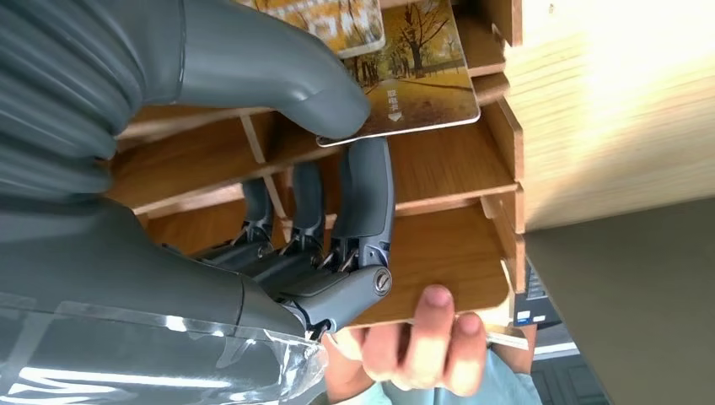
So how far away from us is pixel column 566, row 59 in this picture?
I'd say 21.6 cm.
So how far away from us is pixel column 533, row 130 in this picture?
I'd say 25.3 cm.
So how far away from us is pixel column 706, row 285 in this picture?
I'd say 24.6 cm.
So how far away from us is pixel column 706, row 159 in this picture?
I'd say 27.1 cm.
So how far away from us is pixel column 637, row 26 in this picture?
I'd say 20.3 cm.
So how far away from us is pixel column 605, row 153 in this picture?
I'd say 26.8 cm.
